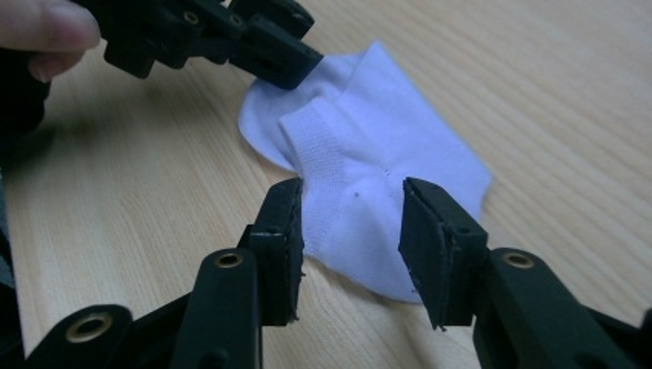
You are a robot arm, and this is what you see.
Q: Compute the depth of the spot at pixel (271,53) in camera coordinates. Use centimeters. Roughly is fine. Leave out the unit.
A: 16
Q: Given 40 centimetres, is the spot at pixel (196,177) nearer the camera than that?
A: yes
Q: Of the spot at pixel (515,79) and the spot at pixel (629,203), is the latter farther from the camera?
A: no
